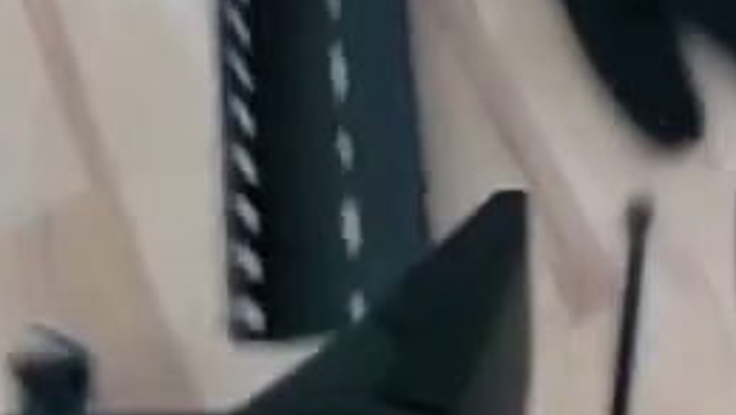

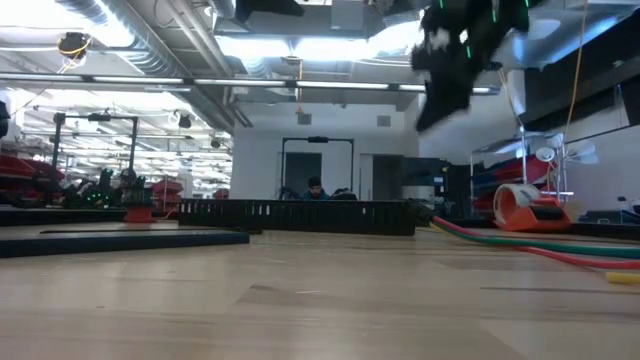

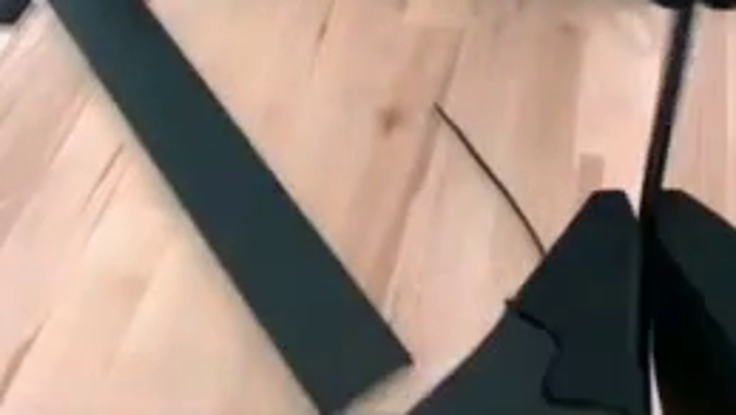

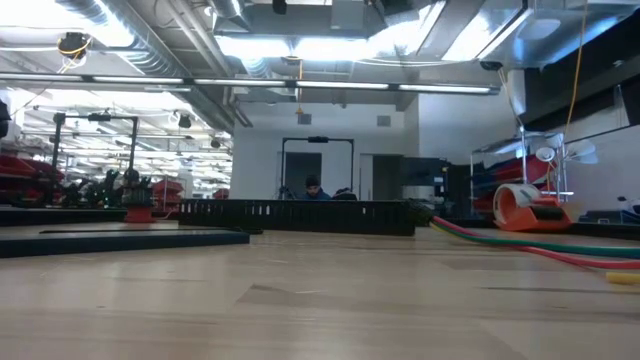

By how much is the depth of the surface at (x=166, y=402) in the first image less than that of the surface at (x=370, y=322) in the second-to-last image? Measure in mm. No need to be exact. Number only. 199
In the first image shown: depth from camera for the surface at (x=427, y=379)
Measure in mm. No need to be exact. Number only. 66
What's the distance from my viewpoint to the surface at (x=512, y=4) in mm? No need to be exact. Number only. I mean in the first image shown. 299
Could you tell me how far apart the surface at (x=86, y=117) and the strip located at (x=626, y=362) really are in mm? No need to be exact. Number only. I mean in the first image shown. 187
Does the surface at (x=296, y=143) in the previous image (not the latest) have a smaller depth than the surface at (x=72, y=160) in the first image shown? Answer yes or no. No
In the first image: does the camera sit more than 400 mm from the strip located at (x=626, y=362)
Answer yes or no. No
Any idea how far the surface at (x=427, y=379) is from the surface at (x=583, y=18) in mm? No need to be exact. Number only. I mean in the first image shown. 241
